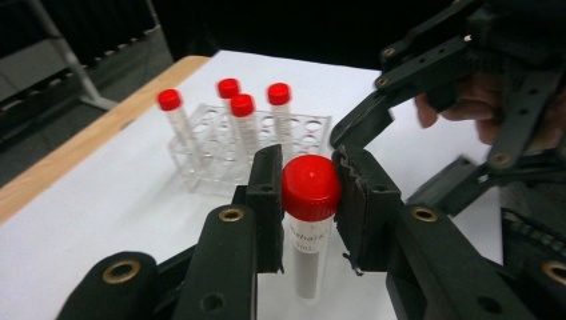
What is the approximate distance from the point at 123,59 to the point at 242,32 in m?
1.32

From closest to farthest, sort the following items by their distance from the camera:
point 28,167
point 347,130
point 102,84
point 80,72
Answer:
1. point 347,130
2. point 28,167
3. point 80,72
4. point 102,84

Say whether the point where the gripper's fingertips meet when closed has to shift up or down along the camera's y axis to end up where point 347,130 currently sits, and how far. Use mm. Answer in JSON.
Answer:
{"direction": "up", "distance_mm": 25}

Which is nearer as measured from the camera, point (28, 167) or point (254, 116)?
point (254, 116)

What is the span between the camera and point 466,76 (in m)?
0.17

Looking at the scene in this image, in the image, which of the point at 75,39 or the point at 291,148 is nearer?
the point at 291,148

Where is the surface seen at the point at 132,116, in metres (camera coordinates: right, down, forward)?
(-0.262, -0.077, 0.503)

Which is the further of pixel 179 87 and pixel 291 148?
pixel 179 87

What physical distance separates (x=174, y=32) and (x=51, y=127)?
34.38 inches

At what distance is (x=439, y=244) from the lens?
60 millimetres

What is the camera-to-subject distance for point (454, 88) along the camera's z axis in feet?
0.57

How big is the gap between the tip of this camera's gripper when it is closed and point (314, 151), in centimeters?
16.4

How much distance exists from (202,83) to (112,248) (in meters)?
0.33

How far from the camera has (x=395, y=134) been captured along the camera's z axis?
382 millimetres

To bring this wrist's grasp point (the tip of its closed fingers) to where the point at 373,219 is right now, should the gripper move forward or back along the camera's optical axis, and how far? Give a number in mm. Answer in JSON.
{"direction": "back", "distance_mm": 40}

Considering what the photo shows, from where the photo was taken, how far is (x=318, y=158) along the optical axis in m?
0.09

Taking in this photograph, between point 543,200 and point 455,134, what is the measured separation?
3.171 ft

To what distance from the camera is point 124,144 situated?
0.42 meters

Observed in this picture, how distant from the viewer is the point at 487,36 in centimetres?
14.5

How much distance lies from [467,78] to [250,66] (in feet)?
1.43

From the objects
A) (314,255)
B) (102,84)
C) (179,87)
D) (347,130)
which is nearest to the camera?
(314,255)

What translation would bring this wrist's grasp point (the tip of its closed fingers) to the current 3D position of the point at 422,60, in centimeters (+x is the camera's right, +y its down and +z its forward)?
(7.0, -6.4, 5.1)

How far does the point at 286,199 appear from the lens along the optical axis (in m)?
0.09

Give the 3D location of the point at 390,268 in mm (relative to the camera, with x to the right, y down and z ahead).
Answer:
(28, 28, 75)

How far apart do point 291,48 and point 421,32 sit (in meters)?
1.02

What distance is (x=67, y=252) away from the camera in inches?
11.84

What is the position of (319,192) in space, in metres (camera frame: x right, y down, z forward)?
(0.010, 0.009, 0.082)
